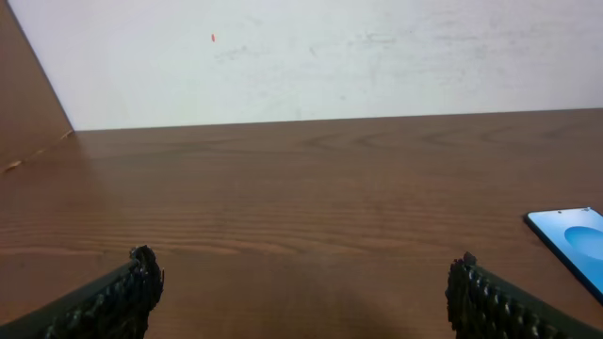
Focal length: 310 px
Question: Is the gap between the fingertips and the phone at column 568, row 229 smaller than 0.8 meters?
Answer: yes

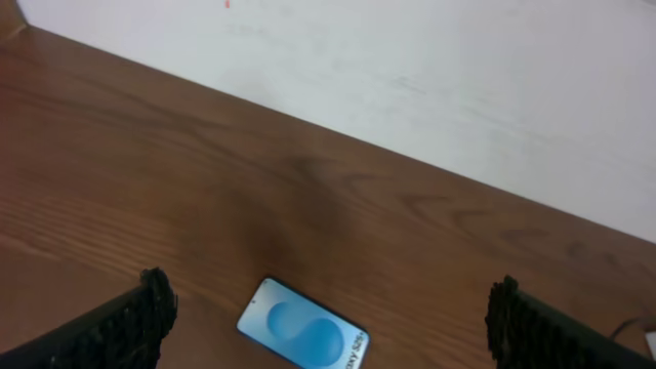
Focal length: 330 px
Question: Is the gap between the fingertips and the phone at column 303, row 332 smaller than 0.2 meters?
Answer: no

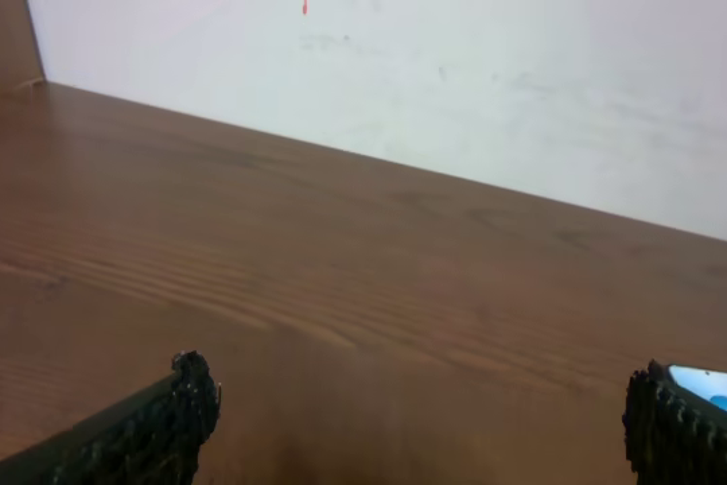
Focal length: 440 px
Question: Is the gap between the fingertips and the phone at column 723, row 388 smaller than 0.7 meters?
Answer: yes

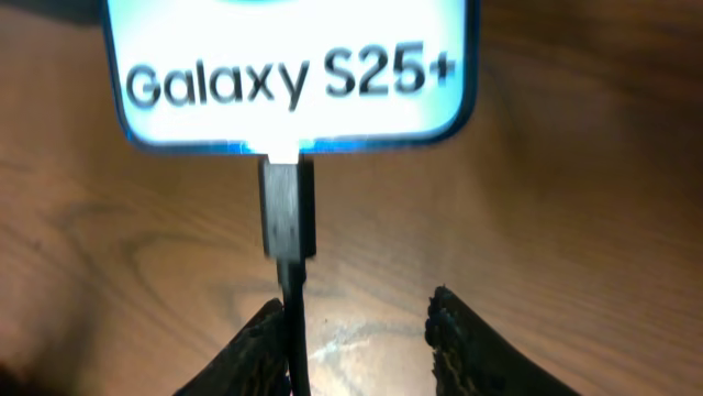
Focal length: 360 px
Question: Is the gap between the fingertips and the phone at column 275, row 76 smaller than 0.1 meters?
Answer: yes

